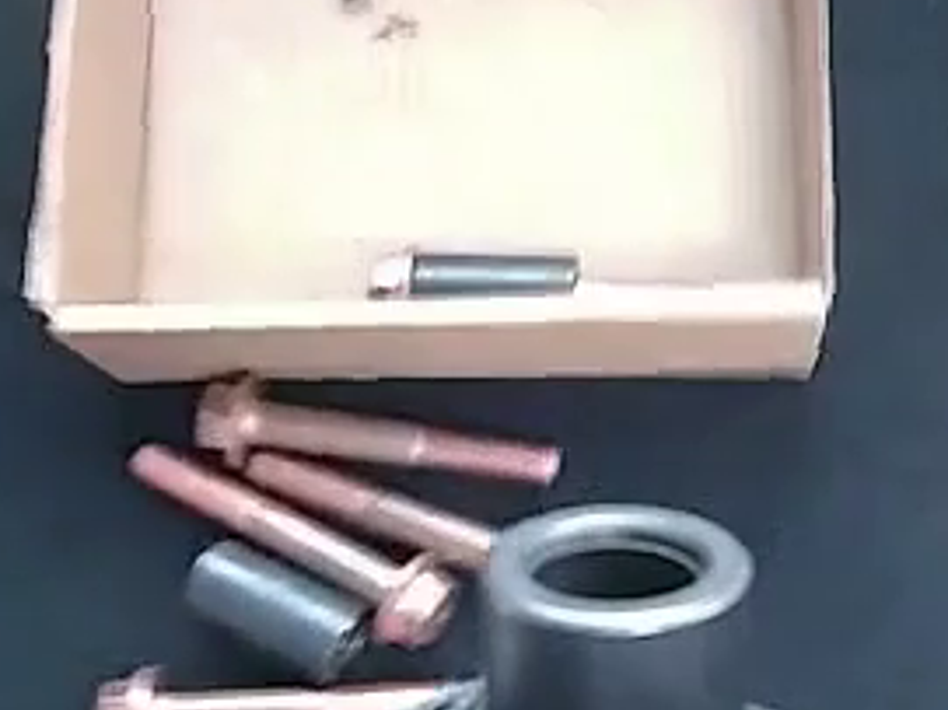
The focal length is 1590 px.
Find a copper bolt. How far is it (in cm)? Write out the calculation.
Location: (243, 421)
Edges: (197, 418), (525, 441)
Span in pixels = √((525 - 197)² + (441 - 418)²) = 329 px
Real span ≈ 7.0 cm
Depth = focal length · real span / span in pixels = 1590 · 7.0 / 329 = 33.8 cm
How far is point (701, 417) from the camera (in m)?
0.352
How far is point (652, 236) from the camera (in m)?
0.361
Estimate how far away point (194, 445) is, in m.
0.357
